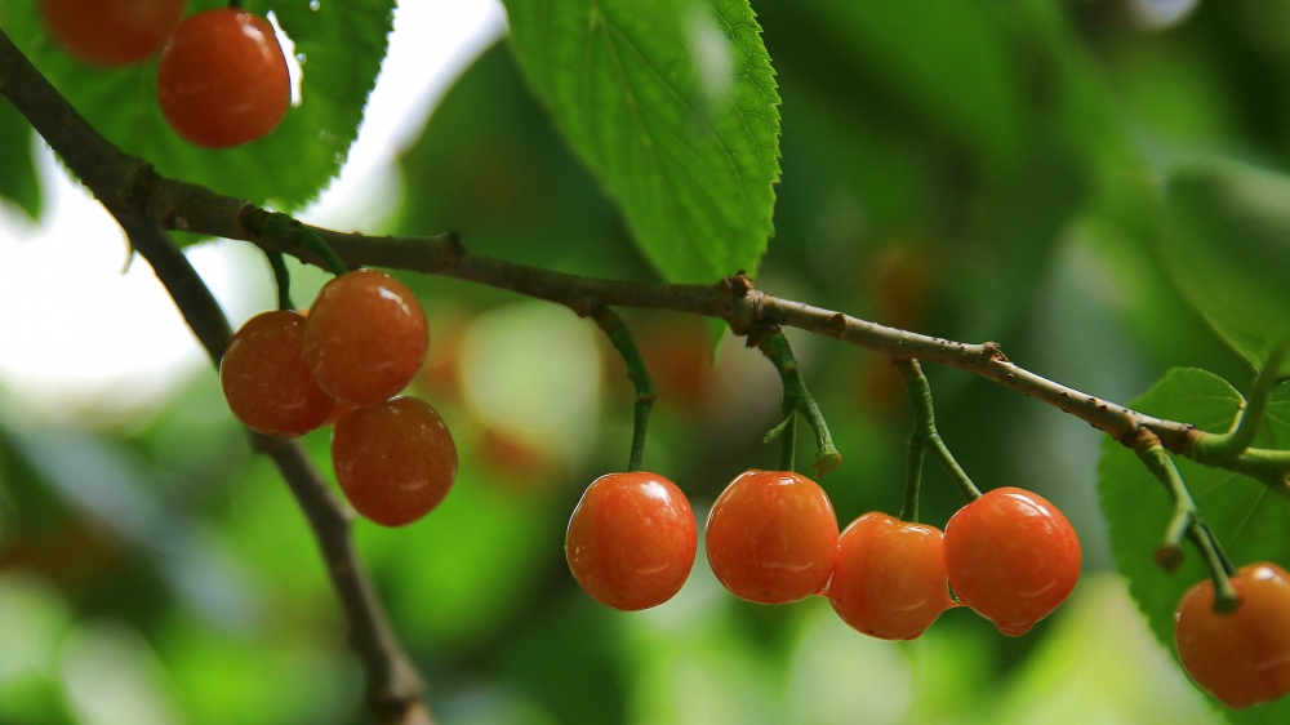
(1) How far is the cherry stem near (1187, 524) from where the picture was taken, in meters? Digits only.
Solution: 0.136
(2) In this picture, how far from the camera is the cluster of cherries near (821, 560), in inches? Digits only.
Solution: 6.2
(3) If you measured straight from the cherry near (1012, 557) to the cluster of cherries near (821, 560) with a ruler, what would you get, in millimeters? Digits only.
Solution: 21
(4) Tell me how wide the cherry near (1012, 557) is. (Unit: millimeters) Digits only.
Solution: 15
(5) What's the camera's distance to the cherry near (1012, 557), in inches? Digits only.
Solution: 6.0
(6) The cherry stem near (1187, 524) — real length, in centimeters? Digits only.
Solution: 2.0
